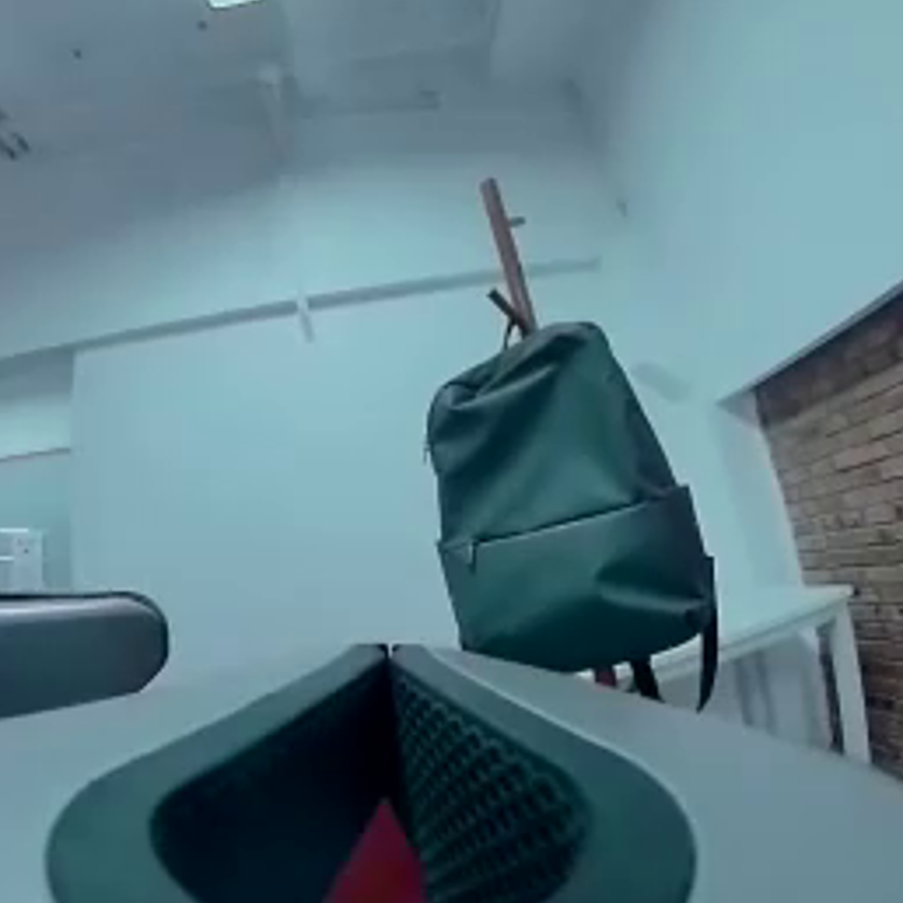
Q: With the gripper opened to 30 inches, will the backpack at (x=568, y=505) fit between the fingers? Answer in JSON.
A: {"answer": true}
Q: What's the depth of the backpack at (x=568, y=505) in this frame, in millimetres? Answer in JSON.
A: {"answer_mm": 576}
